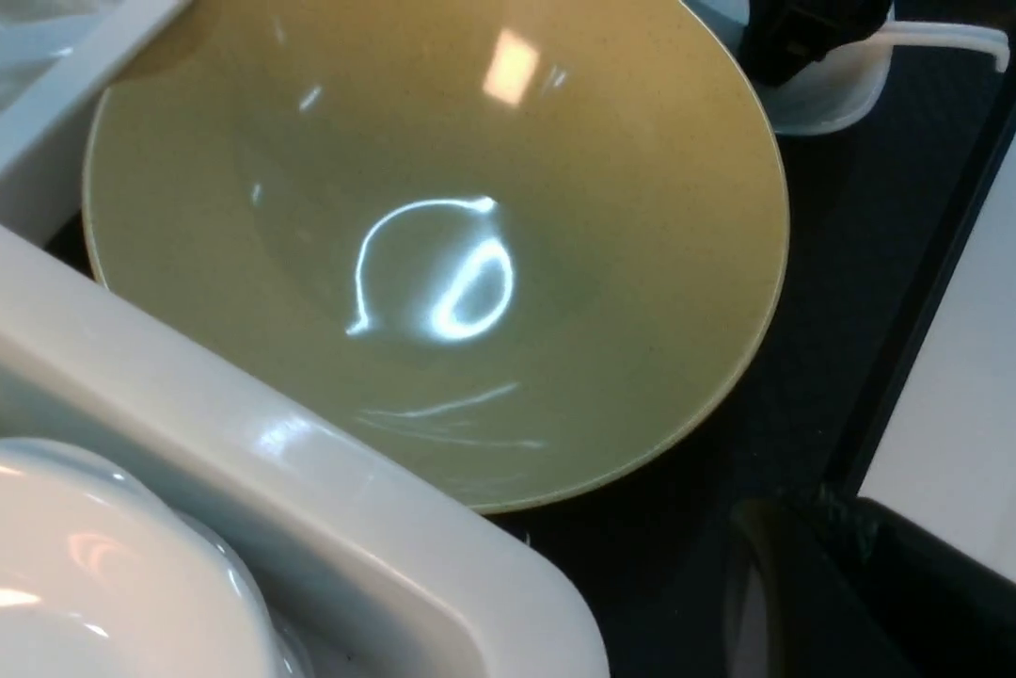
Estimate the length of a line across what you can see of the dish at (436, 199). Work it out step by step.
True size ≈ 21.4 cm
Edges: (91, 256), (785, 256)
Size in pixels = 785 - 91 = 694 px
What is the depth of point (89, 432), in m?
0.196
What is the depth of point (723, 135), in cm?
30.0
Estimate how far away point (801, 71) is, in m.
0.384
